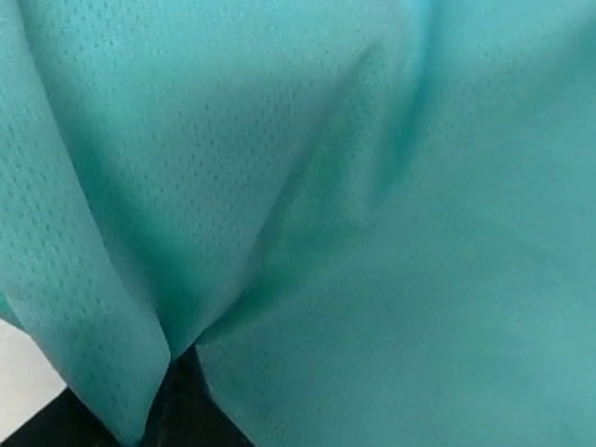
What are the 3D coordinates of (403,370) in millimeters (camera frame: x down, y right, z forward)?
(38, 27, 188)

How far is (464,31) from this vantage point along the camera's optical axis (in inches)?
6.34

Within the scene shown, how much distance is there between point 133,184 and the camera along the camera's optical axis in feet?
0.370

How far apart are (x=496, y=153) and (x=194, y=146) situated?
0.087 metres

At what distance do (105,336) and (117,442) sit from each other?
1.6 centimetres

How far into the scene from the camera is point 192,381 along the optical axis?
113 millimetres

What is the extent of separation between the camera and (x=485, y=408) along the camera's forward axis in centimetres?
19.3

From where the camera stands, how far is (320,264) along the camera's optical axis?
174mm

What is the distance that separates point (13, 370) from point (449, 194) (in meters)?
0.137

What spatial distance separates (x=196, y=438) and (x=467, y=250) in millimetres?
111

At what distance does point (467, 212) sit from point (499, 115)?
0.079 feet

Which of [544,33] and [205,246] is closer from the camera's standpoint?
[205,246]

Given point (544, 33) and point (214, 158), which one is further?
point (544, 33)

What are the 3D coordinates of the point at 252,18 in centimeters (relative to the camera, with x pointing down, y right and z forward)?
(-3.6, -0.8, 12.8)

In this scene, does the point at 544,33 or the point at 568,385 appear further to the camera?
the point at 568,385

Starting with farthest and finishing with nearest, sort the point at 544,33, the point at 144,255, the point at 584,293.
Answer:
the point at 584,293
the point at 544,33
the point at 144,255

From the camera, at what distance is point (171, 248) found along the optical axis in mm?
117

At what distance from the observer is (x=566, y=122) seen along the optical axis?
17.9 centimetres

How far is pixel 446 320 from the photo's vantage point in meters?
0.187

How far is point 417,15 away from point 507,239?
62 millimetres

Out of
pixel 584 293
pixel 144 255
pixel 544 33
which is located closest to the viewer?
pixel 144 255

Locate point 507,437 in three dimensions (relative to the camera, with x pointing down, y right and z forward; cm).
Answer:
(5.7, 5.5, 19.5)

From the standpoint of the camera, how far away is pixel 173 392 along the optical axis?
0.107m
